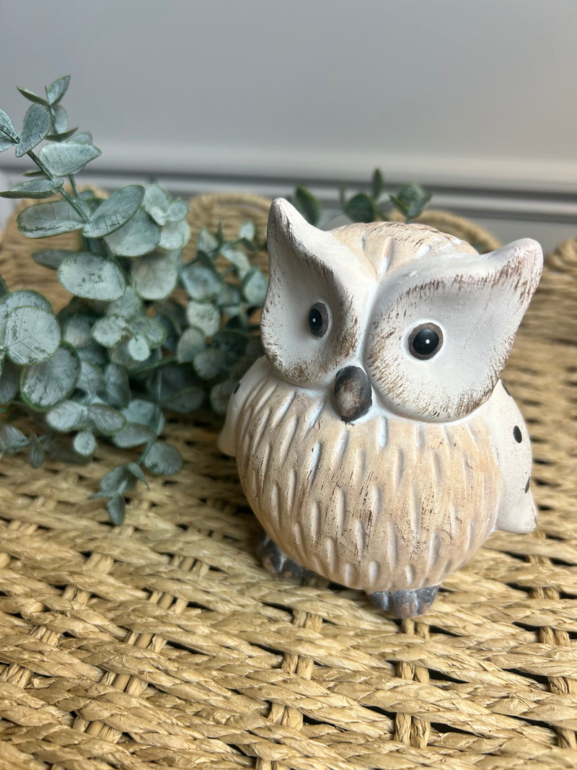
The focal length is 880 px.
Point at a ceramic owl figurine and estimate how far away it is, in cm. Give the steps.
Pixel: (382, 405)
Opposite edges: (373, 602), (391, 223)
Size in the image = √((391 - 373)² + (602 - 223)²) = 379 px
Actual size ≈ 11.3 cm
Distance = focal length · actual size / size in the image = 880 · 11.3 / 379 = 26.2 cm
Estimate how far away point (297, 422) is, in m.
0.272
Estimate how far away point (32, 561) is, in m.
0.315
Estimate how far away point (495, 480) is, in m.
0.270
